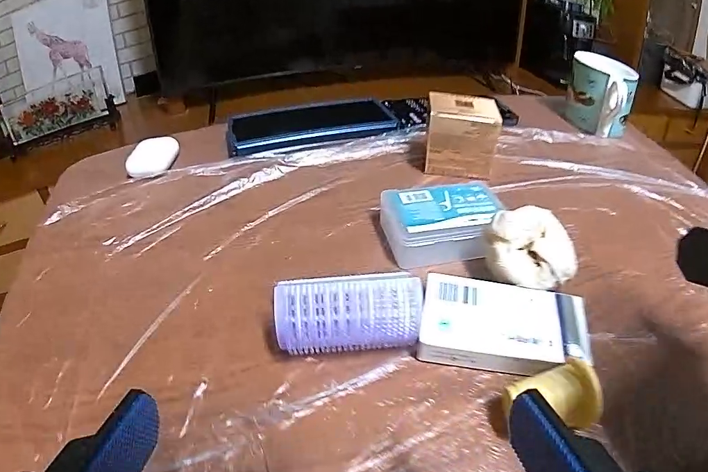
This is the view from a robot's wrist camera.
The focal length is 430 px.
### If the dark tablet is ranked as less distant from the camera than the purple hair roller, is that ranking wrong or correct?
Wrong

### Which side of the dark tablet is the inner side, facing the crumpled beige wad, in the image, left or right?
Right

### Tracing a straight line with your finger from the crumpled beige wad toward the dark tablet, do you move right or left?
Left

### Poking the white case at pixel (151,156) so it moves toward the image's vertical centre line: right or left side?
Left

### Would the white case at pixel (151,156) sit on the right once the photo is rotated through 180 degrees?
Yes

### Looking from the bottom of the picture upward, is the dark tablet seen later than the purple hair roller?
Yes

